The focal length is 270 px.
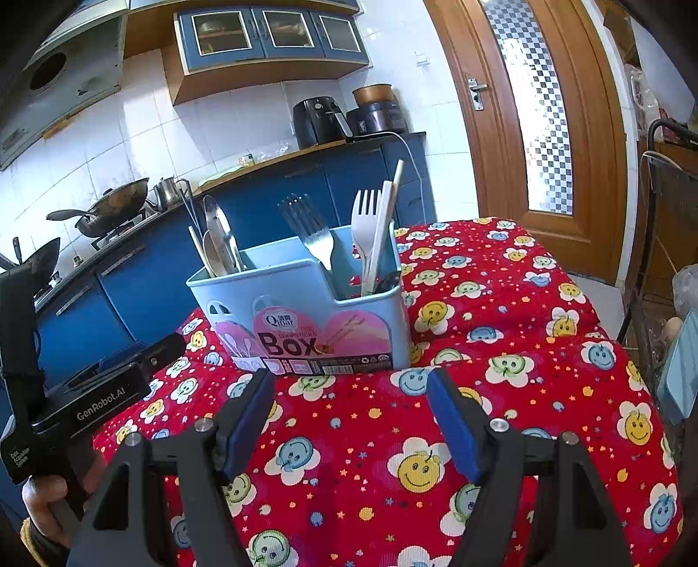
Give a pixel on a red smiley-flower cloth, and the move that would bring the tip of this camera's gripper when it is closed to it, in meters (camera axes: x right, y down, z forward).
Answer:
[502, 305], offset (0.151, -0.034, 0.107)

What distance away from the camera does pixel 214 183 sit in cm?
64.6

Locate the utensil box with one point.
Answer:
(306,305)

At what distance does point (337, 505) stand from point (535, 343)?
0.678ft

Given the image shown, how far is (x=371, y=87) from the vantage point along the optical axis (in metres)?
1.097

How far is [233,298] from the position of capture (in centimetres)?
20.8

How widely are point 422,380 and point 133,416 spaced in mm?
337

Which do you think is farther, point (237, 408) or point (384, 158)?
point (384, 158)

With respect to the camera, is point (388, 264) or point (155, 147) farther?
point (155, 147)

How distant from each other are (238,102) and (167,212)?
3.003 ft

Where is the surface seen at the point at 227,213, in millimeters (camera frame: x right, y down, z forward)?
(-372, -275, 724)

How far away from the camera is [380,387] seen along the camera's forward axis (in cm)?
20.1

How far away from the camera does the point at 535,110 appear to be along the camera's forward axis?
2.560 ft

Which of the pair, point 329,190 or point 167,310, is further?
point 329,190

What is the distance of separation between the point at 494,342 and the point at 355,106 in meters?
1.808

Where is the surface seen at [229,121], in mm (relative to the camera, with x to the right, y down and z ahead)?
(-614, -927, 1026)

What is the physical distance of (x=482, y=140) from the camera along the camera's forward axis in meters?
1.067

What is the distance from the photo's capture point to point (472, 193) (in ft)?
4.305

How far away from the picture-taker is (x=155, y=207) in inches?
34.85
